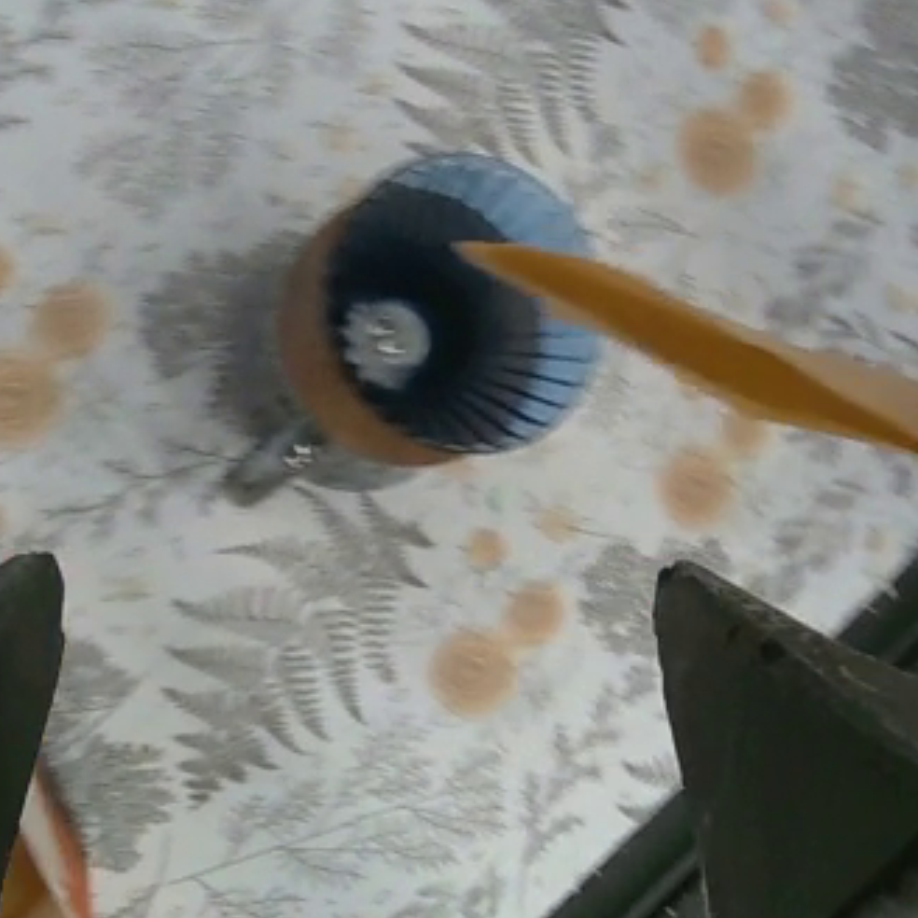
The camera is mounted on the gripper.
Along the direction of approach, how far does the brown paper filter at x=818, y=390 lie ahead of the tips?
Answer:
about 1.6 inches
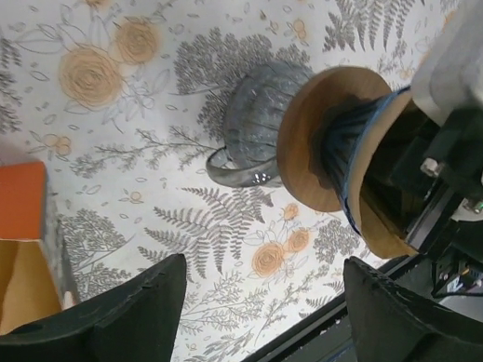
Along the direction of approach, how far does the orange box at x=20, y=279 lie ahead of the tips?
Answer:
about 0.8 inches
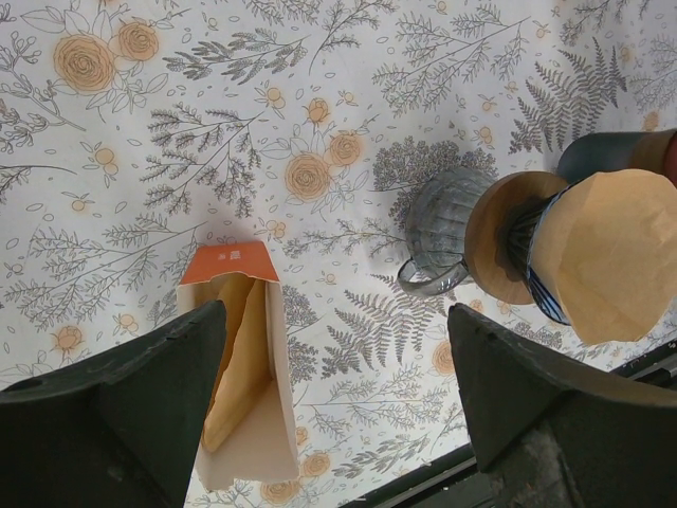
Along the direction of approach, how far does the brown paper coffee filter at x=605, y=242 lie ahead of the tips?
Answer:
about 4.1 inches
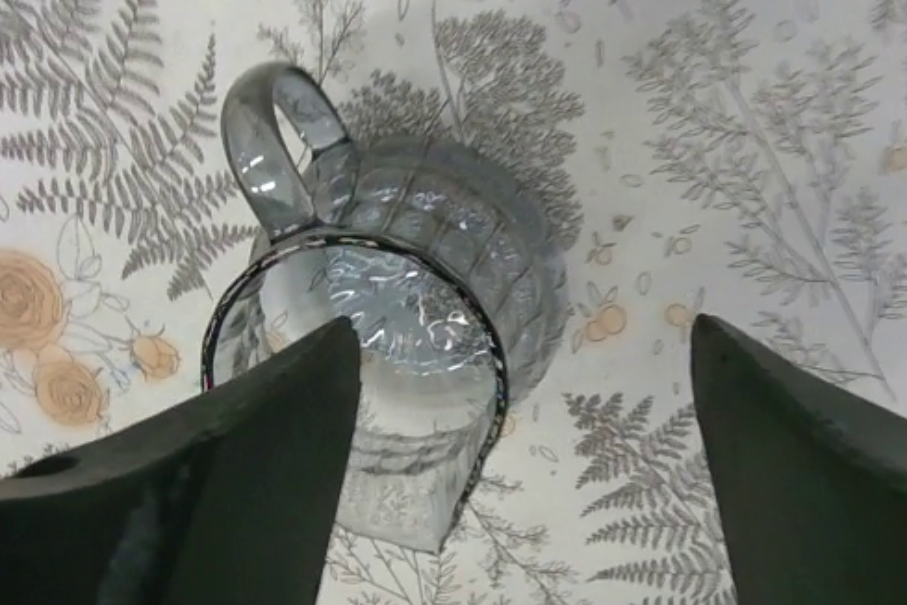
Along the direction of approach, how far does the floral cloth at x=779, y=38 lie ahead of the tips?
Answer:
about 5.2 inches
